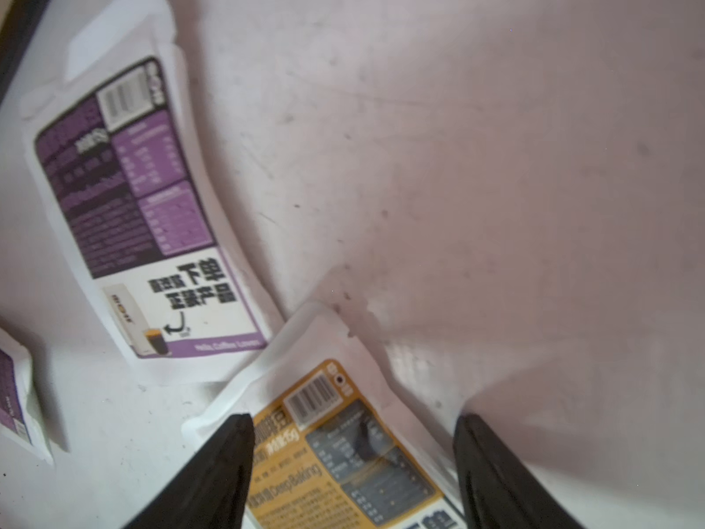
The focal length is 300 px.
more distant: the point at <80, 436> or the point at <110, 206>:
the point at <80, 436>
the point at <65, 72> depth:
11.1 cm
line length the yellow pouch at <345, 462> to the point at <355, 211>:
8.6 cm
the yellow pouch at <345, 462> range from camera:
11.1 cm
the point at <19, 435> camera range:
21.9 cm
